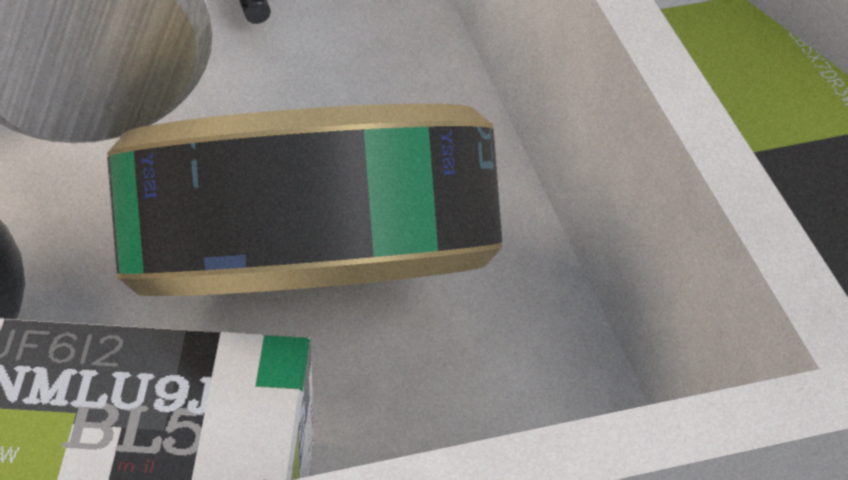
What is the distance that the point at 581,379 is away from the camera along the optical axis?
33.2 cm

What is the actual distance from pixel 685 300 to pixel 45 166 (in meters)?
0.178

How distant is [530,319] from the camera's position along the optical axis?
0.344 m

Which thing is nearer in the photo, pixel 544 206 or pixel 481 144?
pixel 481 144

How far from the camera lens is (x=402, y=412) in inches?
12.73

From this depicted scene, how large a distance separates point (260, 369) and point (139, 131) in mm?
55

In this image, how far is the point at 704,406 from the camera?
0.236 metres

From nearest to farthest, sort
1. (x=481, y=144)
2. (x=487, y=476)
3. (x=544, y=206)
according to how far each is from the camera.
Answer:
(x=487, y=476) < (x=481, y=144) < (x=544, y=206)

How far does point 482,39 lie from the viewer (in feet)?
1.343

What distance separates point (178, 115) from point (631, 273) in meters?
0.141

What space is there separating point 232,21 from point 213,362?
0.547 ft

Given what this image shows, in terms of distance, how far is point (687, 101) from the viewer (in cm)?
29.2

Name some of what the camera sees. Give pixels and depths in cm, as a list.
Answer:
- can (304,198): 27.2 cm

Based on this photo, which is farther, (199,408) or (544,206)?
(544,206)

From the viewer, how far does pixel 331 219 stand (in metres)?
0.272

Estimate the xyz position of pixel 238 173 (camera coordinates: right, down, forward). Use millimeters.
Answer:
(-36, -13, 273)

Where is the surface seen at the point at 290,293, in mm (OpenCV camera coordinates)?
(-33, 13, 348)

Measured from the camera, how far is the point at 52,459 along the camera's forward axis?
0.266 meters
